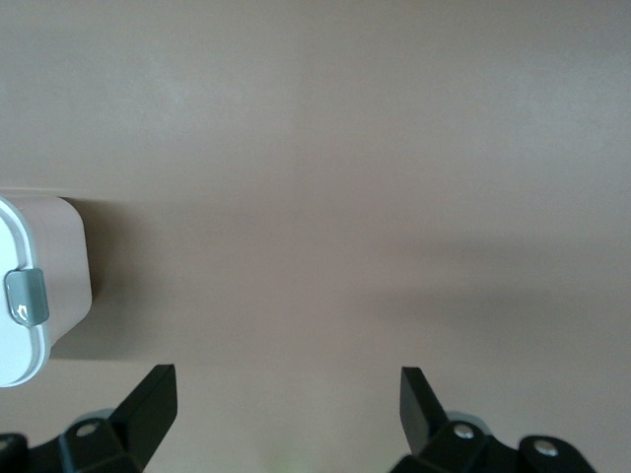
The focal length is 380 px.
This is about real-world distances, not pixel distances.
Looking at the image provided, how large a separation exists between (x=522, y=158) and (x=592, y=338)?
29.9 cm

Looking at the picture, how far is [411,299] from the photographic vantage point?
567 millimetres

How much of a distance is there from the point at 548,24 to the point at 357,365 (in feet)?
1.762

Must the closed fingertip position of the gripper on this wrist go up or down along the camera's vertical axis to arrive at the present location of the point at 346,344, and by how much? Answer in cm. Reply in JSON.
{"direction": "down", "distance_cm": 10.4}

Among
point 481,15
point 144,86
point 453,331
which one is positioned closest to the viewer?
point 481,15

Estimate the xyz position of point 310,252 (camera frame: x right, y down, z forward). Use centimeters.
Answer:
(-1.2, 2.1, 55.6)

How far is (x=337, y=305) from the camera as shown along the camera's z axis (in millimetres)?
573

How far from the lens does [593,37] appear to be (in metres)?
0.483

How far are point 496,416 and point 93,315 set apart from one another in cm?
65.7

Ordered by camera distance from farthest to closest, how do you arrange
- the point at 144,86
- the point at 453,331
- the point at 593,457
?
1. the point at 593,457
2. the point at 453,331
3. the point at 144,86

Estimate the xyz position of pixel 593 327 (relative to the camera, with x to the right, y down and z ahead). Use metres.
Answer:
(0.413, 0.135, 0.568)

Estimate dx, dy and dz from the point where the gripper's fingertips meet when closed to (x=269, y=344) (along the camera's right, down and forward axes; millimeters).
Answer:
(-64, 105, 427)

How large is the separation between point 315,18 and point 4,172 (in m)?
0.488

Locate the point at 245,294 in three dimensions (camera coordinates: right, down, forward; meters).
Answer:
(-0.110, 0.084, 0.574)

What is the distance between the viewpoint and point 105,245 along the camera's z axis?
1.849 feet

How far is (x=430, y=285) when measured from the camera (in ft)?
1.842

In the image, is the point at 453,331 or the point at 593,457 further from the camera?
the point at 593,457

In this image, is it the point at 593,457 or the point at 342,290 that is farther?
the point at 593,457

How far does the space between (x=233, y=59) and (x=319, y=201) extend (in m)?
0.221

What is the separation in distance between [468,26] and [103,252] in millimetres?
598

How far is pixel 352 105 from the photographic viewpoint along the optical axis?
51.0 centimetres

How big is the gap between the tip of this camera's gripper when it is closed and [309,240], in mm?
393

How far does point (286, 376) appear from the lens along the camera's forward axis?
0.603m

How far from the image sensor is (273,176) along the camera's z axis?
53.3 cm

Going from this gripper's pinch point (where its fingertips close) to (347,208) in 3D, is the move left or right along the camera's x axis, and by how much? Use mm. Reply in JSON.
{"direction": "right", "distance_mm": 52}

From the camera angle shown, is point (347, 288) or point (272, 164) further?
point (347, 288)

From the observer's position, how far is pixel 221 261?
563mm
